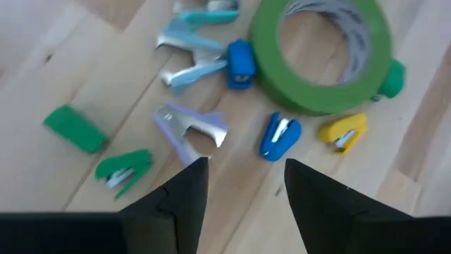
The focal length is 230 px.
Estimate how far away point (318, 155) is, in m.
0.201
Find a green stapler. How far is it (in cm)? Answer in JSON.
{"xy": [125, 169], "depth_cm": 16.6}
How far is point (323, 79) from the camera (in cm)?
20.8
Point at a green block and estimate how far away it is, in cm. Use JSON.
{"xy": [74, 128], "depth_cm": 15.8}
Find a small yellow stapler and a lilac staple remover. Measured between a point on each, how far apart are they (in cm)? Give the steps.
Small yellow stapler: at (343, 132), depth ≈ 18.8 cm
Lilac staple remover: at (176, 127), depth ≈ 17.3 cm
Offset in the image plane ≈ 13.4 cm
Depth offset = 18.8 - 17.3 = 1.5 cm
Straight-line distance = sqrt(offset in the image plane^2 + depth offset^2) = sqrt(13.4^2 + 1.5^2) = 13.5 cm
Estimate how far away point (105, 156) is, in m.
0.178
